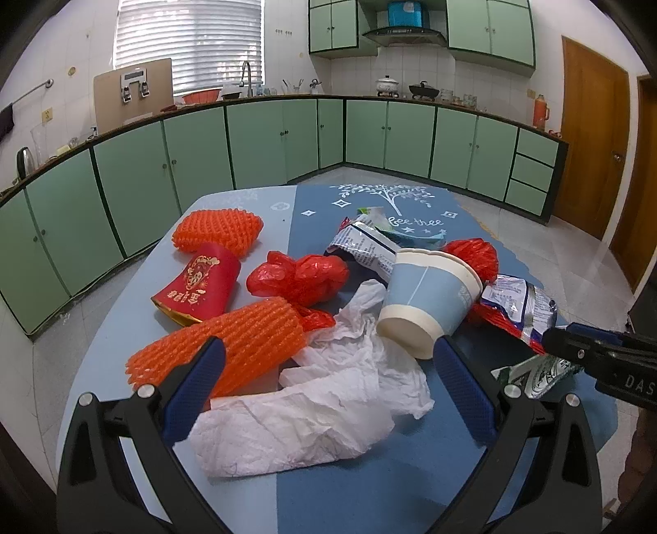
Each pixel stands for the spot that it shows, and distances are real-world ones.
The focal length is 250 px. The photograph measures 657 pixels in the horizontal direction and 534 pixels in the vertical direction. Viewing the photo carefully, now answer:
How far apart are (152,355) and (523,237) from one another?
6.585ft

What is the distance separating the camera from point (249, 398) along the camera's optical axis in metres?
0.142

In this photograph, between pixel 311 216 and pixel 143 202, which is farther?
pixel 143 202

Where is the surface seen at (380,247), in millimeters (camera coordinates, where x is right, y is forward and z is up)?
(52, 260, 24)

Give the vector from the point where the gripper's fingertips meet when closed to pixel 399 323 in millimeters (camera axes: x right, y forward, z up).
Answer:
(46, 31, -1)

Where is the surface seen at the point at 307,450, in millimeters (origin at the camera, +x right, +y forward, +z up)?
(-13, 117, -104)

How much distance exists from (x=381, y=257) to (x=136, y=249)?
1528 millimetres

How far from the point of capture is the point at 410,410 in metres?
0.134

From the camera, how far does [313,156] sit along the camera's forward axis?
7.067 feet

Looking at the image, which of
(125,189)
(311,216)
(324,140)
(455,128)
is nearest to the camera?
(311,216)

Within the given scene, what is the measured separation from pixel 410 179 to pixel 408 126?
0.527m

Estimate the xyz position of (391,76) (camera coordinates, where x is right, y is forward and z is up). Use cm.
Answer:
(69.4, 217.7, 218.3)

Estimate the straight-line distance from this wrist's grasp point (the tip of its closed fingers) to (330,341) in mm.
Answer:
64

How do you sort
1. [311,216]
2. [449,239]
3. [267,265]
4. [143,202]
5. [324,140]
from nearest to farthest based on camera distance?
[267,265] < [449,239] < [311,216] < [143,202] < [324,140]

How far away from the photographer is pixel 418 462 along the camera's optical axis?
11.9 cm

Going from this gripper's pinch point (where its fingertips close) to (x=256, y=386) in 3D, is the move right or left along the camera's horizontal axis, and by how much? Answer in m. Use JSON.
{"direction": "left", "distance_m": 0.053}

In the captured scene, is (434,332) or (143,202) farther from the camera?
(143,202)

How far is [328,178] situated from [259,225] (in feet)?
6.918

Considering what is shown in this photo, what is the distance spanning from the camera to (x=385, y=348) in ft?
0.563

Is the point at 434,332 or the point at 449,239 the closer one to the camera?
the point at 434,332

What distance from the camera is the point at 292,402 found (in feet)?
0.445

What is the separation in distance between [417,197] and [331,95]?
7.216ft

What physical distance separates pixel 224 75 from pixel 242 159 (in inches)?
38.56

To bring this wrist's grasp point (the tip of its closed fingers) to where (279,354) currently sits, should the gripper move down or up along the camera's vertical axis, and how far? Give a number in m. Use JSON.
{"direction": "down", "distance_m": 0.021}

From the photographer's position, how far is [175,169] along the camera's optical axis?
120.6 centimetres

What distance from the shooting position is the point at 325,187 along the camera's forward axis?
0.493 meters

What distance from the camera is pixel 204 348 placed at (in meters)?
0.091
